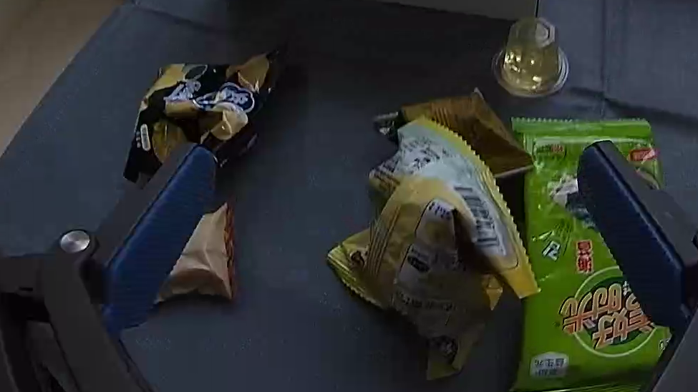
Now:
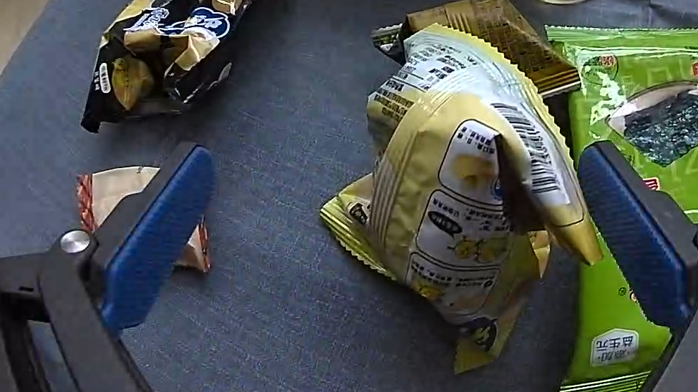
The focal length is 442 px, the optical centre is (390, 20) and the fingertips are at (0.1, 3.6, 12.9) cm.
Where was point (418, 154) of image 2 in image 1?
[402, 217]
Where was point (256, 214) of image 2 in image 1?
[274, 256]
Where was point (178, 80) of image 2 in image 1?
[215, 148]
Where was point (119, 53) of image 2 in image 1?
[158, 117]
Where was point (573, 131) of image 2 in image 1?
[525, 201]
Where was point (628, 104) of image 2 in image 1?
[572, 182]
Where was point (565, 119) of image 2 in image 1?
[519, 192]
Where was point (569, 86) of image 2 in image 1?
[524, 168]
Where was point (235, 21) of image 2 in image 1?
[260, 99]
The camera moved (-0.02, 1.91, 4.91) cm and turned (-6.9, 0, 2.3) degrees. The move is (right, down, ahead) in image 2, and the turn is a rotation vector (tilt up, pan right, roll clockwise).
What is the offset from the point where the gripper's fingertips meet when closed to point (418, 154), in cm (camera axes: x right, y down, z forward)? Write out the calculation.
Match in image 1: (402, 217)
Lens distortion: large, but it mostly cancels out here
With the camera's turn undone = (402, 217) rotated by (6.9, 0, -2.3) degrees = (408, 156)
Disparity in x = 408 - 418 = -10 px
Pixels from centre = 408 - 390 = 18 px
Depth = (focal length * move right - pixels from centre * move ahead) / disparity = (442 * (-0.02) - 18 * 4.91) / (-10) = (-8.84 - 88.38) / (-10) = -97.22 / (-10) = 9.7 cm
Right of the camera = (x - centre x) * depth / focal length = (418 - 390) * 9.7 / 442 = 0.6 cm
Down from the camera = (y - centre y) * depth / focal length = (154 - 20) * 9.7 / 442 = 2.9 cm
Offset = (right, down, depth) - fingertips = (0.6, 2.9, 9.7) - (0.1, 3.6, 12.9) = (0.5, -0.7, -3.2) cm
Would the fingertips close on that exact spot? maybe
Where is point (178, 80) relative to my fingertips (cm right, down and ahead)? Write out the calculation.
Match in image 1: (215, 148)
Lens distortion: large, but it mostly cancels out here
With the camera's turn undone = (215, 148) rotated by (6.9, 0, -2.3) degrees = (224, 99)
Disparity in x = 224 - 178 = 46 px
Pixels from centre = 224 - 390 = -166 px
Depth = (focal length * move right - pixels from centre * move ahead) / disparity = (442 * (-0.02) - (-166) * 4.91) / 46 = (-8.84 - (-815.06)) / 46 = 806.22 / 46 = 17.5 cm
Right of the camera ≈ -9.2 cm
Down from the camera ≈ 2.6 cm
Offset = (right, down, depth) - fingertips = (-9.2, 2.6, 17.5) - (0.1, 3.6, 12.9) = (-9.3, -1.0, 4.6) cm
Would the fingertips close on that exact spot? no
